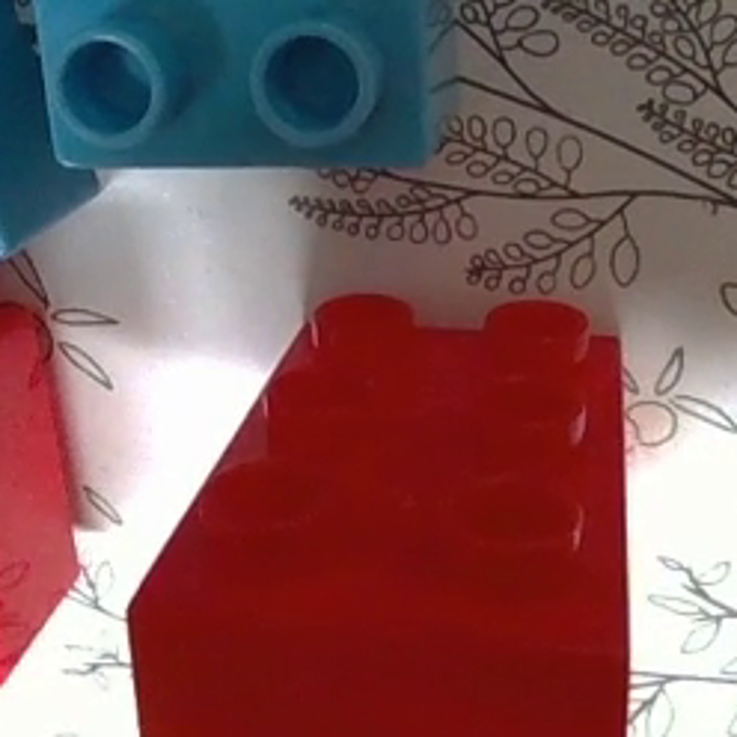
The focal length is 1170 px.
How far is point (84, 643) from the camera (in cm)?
13.6
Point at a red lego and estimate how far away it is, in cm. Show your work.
Location: (390, 628)
Endpoints: (145, 581), (629, 601)
Apparent span = sqrt((629 - 145)^2 + (601 - 581)^2) = 484 px
True span: about 3.1 cm
Distance = focal length * true span / apparent span = 1170 * 3.1 / 484 = 7.5 cm
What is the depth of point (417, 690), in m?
0.071
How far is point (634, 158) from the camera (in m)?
0.107
